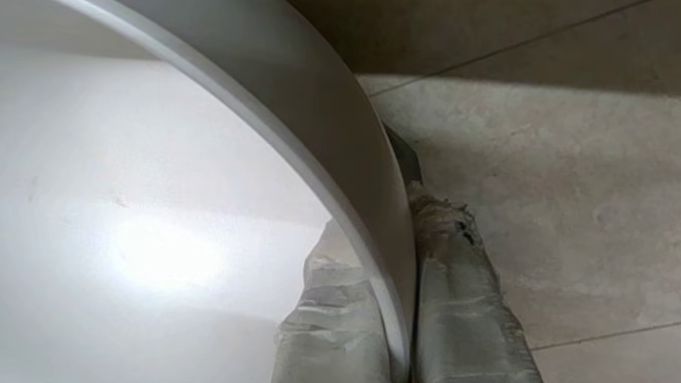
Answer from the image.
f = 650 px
How far off is the spot at (579, 242) from the spot at (482, 119)?
(A) 30.0 cm (B) 16.5 cm
(B) 16.5 cm
Distance of the spot at (505, 172) from the lens?
(A) 31.6 cm (B) 66.7 cm
(B) 66.7 cm
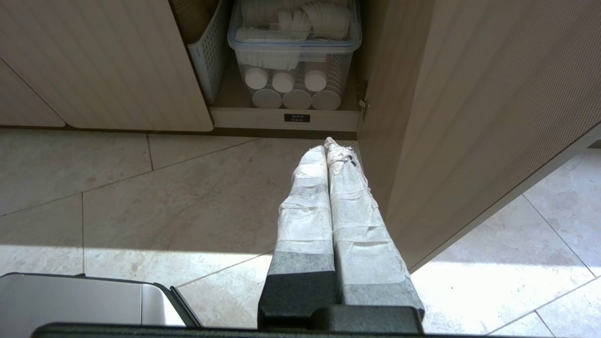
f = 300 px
How far off is the spot at (496, 322) from the spot at (515, 64)?
(A) 36.9 cm (B) 12.4 cm (C) 63.6 cm (D) 21.4 cm
(C) 63.6 cm
Distance of the spot at (256, 23) from the lens?
(A) 79.2 cm (B) 32.4 cm (C) 124.0 cm (D) 50.7 cm
(A) 79.2 cm
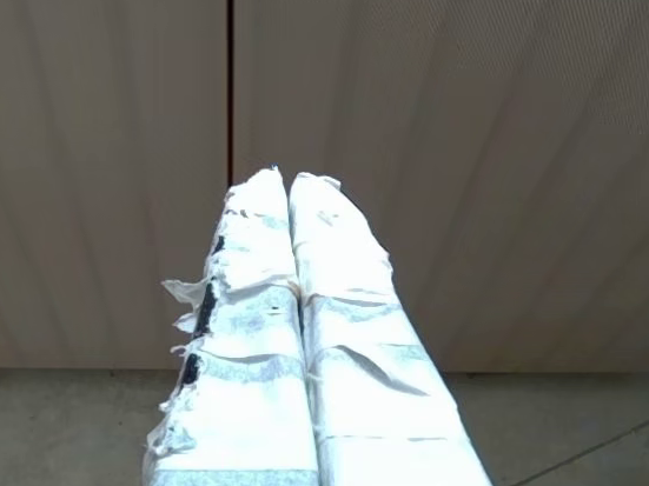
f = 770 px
How far off is the spot at (27, 341) from the spot at (33, 270)?
(A) 13.1 cm (B) 23.1 cm
(A) 13.1 cm
Distance of the spot at (33, 338) from the lens?
(A) 64.7 cm (B) 43.5 cm (C) 96.4 cm
(A) 64.7 cm
